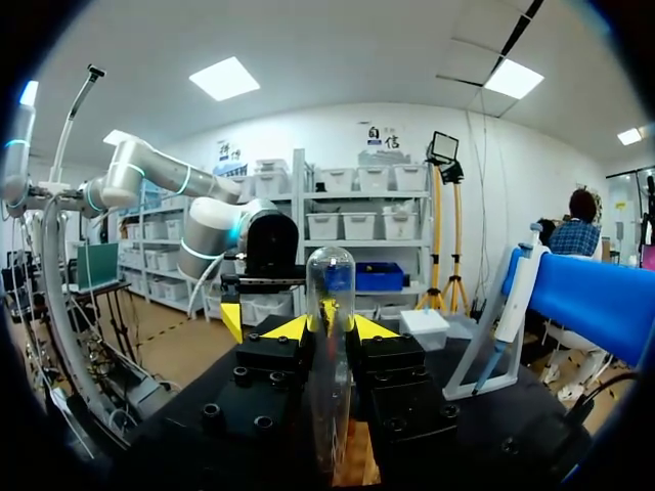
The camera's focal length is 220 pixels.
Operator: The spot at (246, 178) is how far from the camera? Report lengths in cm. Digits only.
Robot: 201
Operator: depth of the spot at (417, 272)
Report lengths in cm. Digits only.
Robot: 224
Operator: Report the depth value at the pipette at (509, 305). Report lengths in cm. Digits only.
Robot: 18
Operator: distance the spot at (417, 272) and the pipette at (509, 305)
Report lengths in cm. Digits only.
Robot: 221
